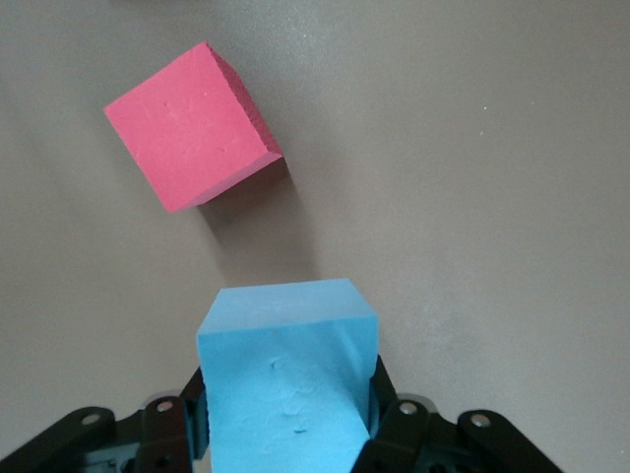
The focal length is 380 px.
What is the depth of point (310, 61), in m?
0.235
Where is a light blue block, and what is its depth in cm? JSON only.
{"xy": [287, 350], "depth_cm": 12.5}
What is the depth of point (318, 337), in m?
0.126
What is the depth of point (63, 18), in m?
0.236
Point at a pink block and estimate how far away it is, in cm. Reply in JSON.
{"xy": [191, 127], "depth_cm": 18.7}
